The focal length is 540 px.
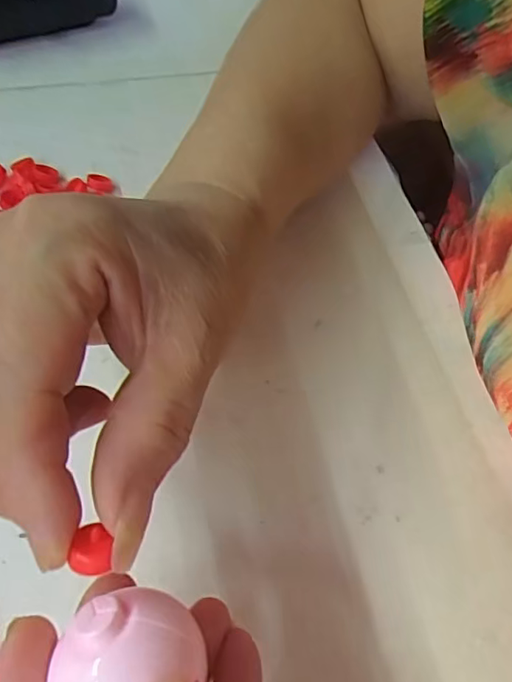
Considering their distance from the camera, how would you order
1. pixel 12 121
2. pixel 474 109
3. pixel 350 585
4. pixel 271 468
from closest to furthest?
pixel 350 585 → pixel 271 468 → pixel 474 109 → pixel 12 121

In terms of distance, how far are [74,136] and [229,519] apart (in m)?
0.235

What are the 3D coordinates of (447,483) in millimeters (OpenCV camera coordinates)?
(75, 55, 207)

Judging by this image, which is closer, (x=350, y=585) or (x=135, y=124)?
(x=350, y=585)

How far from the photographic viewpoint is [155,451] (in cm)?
12.8

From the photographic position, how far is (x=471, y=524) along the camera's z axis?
0.199 meters

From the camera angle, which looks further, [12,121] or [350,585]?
[12,121]

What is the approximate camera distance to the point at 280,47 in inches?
9.76

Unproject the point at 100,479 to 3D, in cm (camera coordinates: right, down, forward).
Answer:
(-3.5, 3.1, 12.3)

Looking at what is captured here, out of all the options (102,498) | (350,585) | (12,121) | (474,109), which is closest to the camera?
(102,498)

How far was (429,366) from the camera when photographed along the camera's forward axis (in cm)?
23.6

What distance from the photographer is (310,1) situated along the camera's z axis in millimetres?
256

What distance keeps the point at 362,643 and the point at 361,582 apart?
0.019 m

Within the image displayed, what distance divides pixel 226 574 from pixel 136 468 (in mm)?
85

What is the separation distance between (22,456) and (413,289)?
0.199 meters

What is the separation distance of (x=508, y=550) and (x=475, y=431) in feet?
0.153

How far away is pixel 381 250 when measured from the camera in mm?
268

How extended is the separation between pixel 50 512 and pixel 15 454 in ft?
0.047

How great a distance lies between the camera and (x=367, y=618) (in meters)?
0.182

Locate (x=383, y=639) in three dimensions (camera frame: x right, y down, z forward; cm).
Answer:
(4.3, 10.0, 17.8)

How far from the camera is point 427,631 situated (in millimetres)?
180

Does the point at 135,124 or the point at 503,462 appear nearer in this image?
the point at 503,462

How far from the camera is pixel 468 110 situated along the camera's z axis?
9.79 inches
